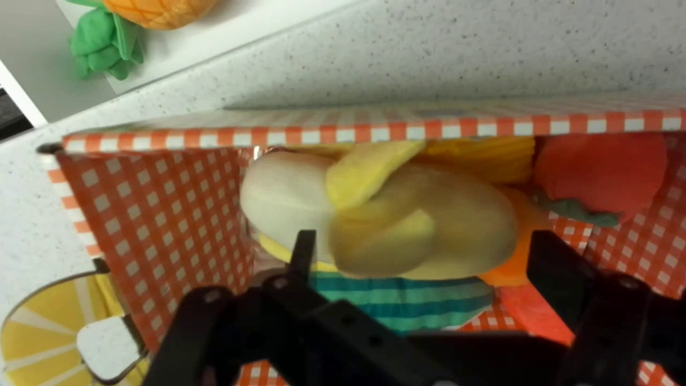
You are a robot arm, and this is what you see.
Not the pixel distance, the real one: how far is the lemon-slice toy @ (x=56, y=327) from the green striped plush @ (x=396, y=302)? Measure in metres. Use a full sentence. The lemon-slice toy @ (x=56, y=327) and the green striped plush @ (x=396, y=302) sit about 0.151 m from each other.
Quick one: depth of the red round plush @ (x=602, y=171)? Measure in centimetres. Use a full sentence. Along the camera's viewing axis, the red round plush @ (x=602, y=171) is 17.0 cm out.
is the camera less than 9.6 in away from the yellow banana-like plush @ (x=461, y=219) yep
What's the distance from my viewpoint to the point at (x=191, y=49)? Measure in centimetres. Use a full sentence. The camera is separated from the point at (x=191, y=49) by 35.5 cm.
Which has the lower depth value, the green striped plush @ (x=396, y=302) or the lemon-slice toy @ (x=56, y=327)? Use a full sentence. For the green striped plush @ (x=396, y=302) versus the lemon-slice toy @ (x=56, y=327), closer to the camera is the lemon-slice toy.
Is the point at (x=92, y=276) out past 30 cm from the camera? nope
